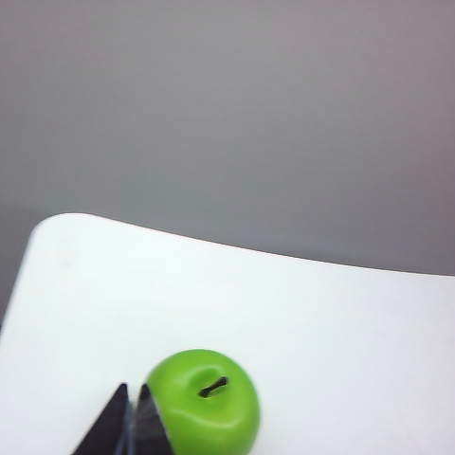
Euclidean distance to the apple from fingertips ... 0.193 meters
